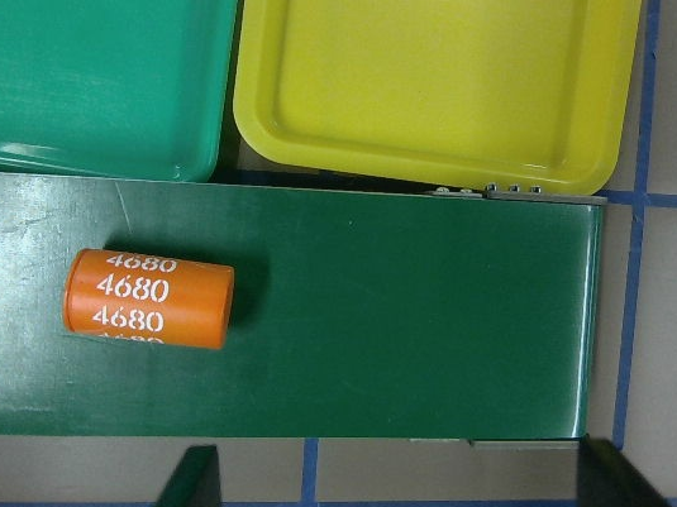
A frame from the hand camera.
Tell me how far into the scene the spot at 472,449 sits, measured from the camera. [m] Approx. 0.441 m
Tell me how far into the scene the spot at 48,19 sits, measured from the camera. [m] Approx. 0.385 m
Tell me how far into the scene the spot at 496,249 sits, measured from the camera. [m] Approx. 0.356 m
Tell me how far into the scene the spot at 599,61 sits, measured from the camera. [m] Approx. 0.404 m
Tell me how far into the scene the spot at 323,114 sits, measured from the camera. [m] Approx. 0.406 m
